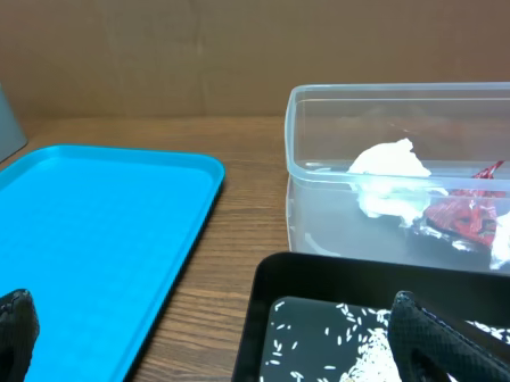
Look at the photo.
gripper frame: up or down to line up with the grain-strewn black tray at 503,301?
Down
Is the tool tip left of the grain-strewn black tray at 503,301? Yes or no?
Yes
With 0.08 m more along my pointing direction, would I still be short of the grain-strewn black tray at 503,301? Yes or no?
Yes
